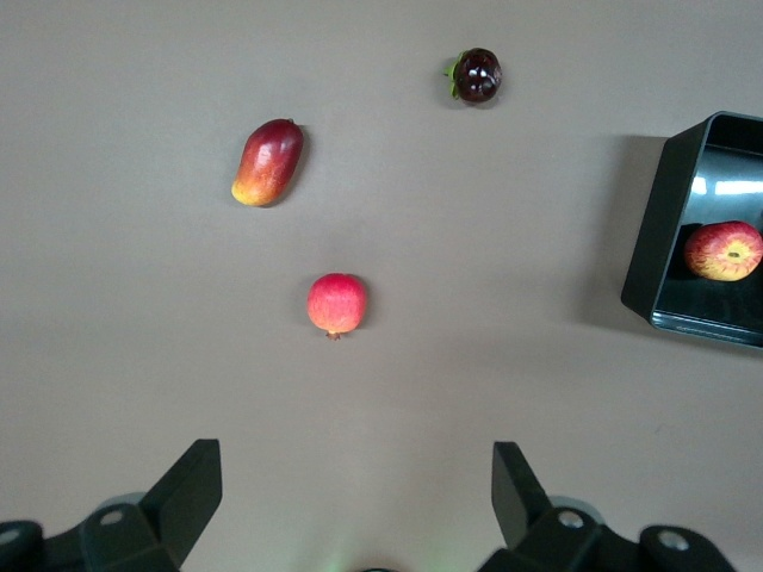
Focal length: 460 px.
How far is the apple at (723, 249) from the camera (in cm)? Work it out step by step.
True span ≈ 6.8 cm
Opposite edges: (723, 223), (723, 280)
Apparent span = 280 − 223 = 57 px
Distance = focal length × true span ÷ apparent span = 460 × 6.8 ÷ 57 = 54.9 cm
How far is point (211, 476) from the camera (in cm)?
14.5
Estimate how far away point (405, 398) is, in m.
0.67
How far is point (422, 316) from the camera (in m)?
0.64
